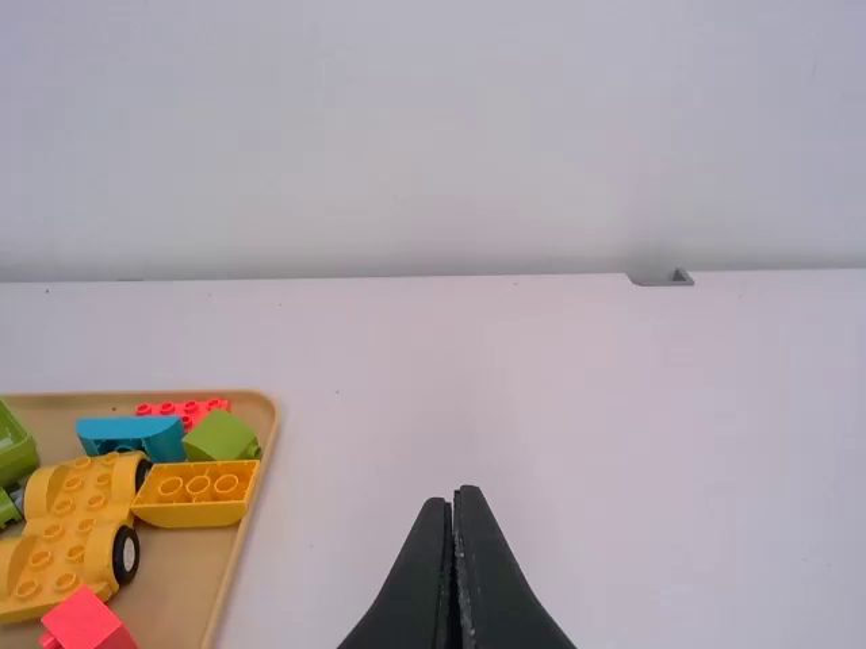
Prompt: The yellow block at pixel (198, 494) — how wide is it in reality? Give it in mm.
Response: That'd be about 37 millimeters.

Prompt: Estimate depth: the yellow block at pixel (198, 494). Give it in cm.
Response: Its depth is about 29.5 centimeters.

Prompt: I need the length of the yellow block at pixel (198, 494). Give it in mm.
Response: I'd say 65 millimeters.

